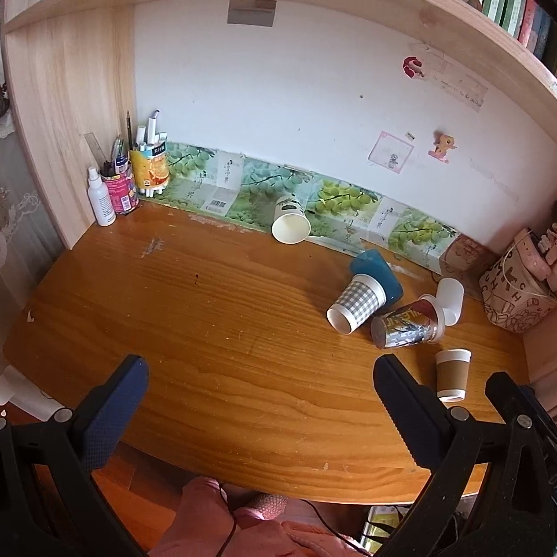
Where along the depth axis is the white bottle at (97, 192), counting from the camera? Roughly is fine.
44 centimetres
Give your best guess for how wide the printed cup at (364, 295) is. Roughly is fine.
6 centimetres
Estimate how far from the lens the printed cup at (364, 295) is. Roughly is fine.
40 centimetres
